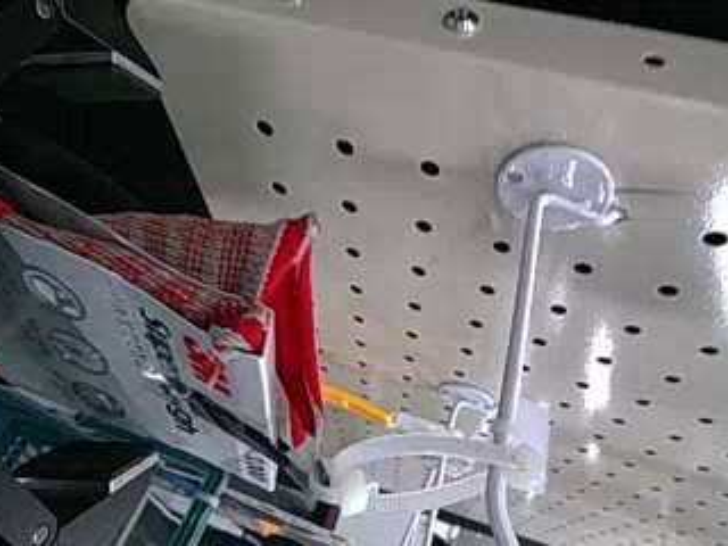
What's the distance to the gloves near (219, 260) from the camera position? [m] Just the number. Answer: 0.099
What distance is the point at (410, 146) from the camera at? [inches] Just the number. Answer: 6.0
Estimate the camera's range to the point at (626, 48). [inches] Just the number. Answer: 4.8
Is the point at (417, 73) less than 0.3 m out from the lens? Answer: yes
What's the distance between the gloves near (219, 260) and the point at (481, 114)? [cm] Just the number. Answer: 8.2
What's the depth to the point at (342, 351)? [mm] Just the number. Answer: 304
